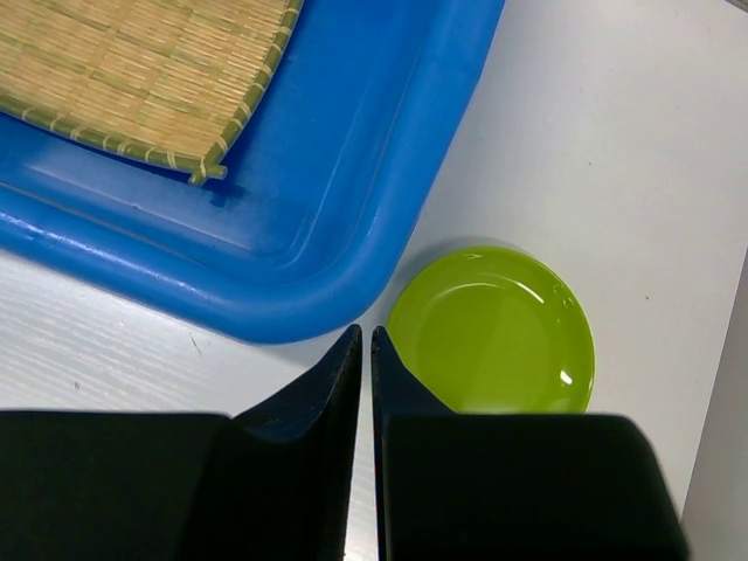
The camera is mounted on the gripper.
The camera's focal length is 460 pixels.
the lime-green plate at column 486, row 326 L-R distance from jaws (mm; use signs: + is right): 77
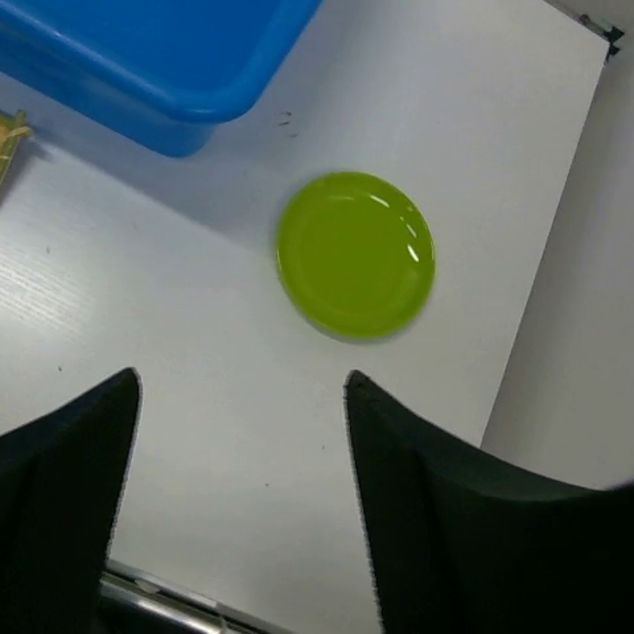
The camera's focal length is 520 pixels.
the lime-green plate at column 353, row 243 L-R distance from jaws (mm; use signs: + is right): 87
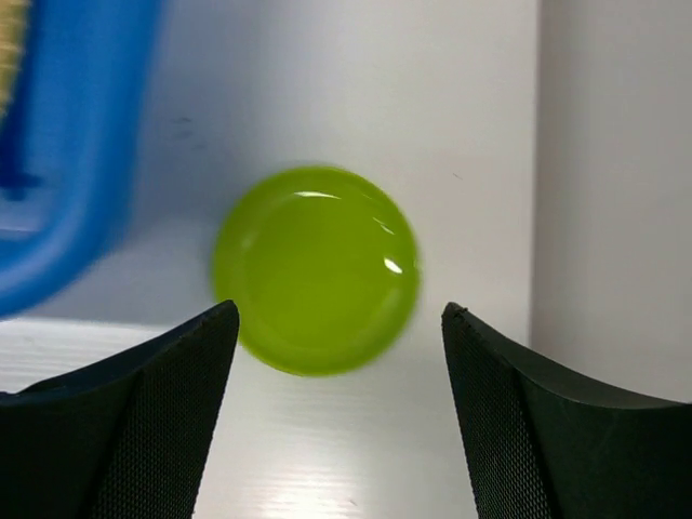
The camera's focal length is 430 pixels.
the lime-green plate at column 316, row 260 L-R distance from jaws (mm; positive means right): -24
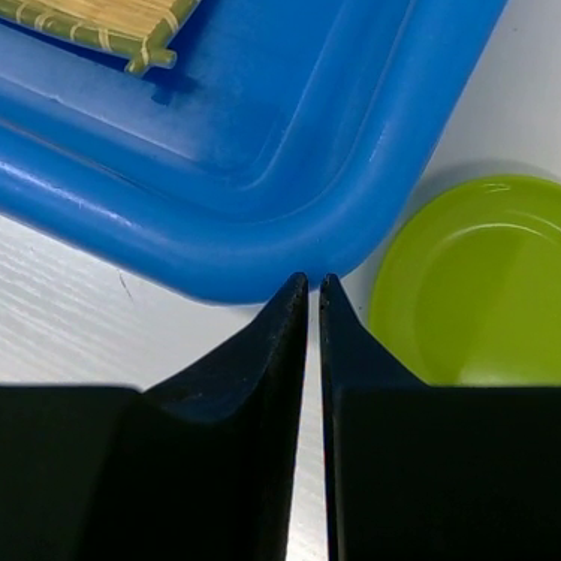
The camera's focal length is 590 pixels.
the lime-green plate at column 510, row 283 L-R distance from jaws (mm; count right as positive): 97
